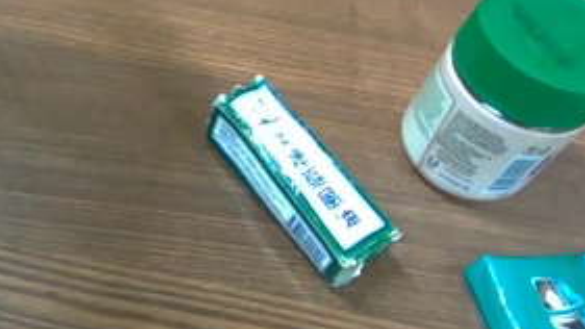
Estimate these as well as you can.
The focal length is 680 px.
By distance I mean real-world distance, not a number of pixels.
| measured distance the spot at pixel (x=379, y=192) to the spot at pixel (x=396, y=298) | 5.5 cm. |
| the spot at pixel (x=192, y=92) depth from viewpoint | 34.3 cm. |
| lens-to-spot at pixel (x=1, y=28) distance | 33.6 cm. |
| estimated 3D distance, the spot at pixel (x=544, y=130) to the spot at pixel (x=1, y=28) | 26.1 cm. |
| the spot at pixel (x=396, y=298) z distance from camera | 30.7 cm. |
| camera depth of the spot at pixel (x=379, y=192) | 33.8 cm. |
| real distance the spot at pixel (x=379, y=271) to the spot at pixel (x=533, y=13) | 12.5 cm. |
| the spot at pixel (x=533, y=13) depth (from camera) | 30.5 cm. |
